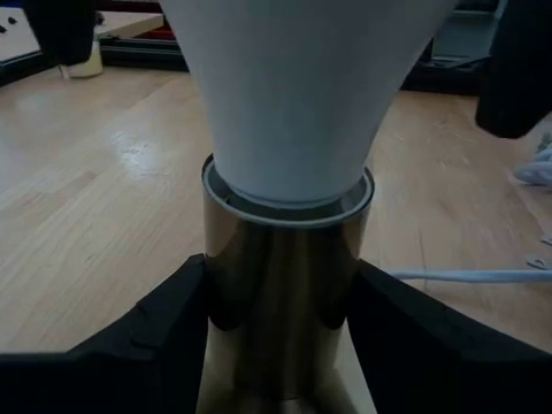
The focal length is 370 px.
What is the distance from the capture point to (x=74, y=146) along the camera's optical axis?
10.45 inches

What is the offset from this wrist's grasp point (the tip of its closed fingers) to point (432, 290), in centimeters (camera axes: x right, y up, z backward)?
(6.7, -1.6, -5.7)

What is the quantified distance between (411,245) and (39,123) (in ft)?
0.987

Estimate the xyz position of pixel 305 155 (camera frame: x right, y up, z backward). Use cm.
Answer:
(0.5, 0.9, -6.5)

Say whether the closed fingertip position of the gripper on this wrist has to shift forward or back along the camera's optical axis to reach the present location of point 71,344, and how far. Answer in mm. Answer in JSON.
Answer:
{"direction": "forward", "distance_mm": 20}

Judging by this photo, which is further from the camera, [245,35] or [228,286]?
[228,286]

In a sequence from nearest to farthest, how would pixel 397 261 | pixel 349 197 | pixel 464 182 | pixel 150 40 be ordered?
pixel 349 197 → pixel 397 261 → pixel 464 182 → pixel 150 40

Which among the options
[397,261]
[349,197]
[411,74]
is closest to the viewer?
[349,197]

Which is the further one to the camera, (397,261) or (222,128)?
(397,261)

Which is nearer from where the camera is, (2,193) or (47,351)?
(47,351)

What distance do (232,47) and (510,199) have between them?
0.233 m

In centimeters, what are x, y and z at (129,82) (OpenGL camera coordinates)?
(-16.4, 14.0, -40.4)

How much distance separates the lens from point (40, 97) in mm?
352

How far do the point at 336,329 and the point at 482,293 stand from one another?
9.9cm

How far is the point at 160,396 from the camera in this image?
0.056m

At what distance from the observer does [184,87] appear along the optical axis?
39.6cm

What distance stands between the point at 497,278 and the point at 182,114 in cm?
26.8

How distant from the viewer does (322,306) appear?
88mm

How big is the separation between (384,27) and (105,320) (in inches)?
5.47

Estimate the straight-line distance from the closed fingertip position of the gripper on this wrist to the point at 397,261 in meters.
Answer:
0.090

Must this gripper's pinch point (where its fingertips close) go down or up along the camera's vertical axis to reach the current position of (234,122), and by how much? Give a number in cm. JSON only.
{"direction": "up", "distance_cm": 3.5}

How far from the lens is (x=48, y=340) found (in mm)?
130

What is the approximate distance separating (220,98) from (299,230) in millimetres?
28

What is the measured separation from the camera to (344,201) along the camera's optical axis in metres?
0.076

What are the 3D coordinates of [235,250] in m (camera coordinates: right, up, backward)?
(-0.009, -0.009, -0.079)

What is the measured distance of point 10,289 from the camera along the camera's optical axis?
0.149 meters

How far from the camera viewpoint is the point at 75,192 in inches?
8.41
